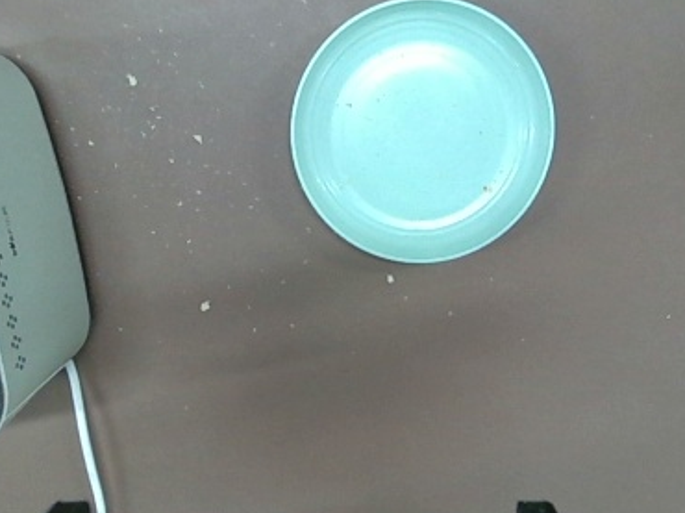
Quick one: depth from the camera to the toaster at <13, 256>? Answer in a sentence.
It's 44.9 cm away.

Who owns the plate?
Can't tell from the photo.

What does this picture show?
A round pale green plate sits on a brownish surface scattered with crumbs, with part of a pale rounded object and a white cord at the left.

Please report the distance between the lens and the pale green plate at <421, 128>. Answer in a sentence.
The camera is 55.7 cm from the pale green plate at <421, 128>.

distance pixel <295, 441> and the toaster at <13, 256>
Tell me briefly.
Straight line: 28.3 cm.

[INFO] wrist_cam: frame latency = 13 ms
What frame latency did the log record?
The log recorded a frame latency of 13 ms.

